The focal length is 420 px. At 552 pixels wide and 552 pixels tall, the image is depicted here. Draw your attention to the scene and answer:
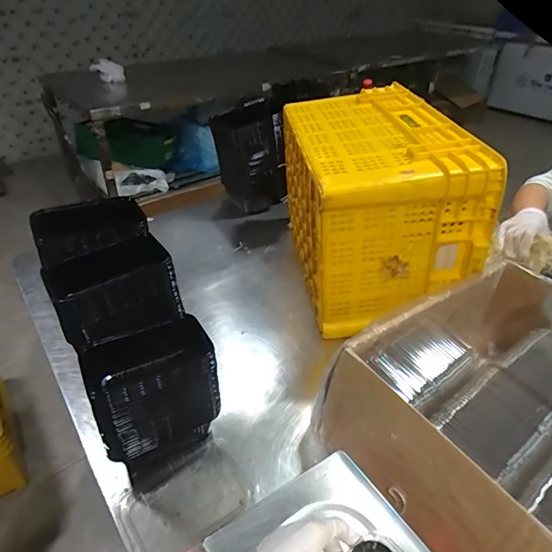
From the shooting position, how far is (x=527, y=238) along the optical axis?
34.67 inches

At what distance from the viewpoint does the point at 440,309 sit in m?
0.74

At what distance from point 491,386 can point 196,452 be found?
470 mm

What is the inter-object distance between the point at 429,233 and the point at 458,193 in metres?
0.10

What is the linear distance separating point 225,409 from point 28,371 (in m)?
1.29

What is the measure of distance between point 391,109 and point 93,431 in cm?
93.8

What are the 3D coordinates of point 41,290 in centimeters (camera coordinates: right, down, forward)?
(-55.9, 3.4, 101.1)

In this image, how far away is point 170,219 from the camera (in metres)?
1.30

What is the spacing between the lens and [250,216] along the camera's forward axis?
1.36 metres

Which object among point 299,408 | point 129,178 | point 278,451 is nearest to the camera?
point 278,451

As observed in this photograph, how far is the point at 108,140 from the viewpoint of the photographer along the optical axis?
2595 millimetres

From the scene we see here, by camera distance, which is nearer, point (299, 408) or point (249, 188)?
point (299, 408)

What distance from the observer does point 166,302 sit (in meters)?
0.68

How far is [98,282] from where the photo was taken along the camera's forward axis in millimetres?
646

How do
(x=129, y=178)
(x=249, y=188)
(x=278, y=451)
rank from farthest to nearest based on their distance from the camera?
(x=129, y=178) → (x=249, y=188) → (x=278, y=451)

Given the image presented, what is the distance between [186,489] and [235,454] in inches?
3.59

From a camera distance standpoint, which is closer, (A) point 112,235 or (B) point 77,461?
(A) point 112,235

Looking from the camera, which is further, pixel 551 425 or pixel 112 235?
pixel 112 235

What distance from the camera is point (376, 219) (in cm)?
76.2

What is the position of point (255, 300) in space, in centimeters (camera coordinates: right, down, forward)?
(-4.9, 5.8, 103.0)

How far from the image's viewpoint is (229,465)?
0.67 m

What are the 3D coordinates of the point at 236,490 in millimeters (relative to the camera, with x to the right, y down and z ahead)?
(-60, 327, 646)

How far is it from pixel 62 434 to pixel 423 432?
142.7 centimetres
